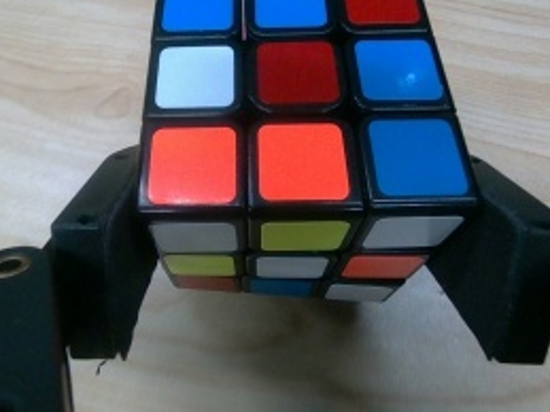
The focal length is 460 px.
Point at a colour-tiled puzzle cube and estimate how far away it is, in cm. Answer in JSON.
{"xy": [308, 183], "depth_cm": 6.8}
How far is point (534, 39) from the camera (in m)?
0.176
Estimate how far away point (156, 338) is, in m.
0.126
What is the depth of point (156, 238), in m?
0.074
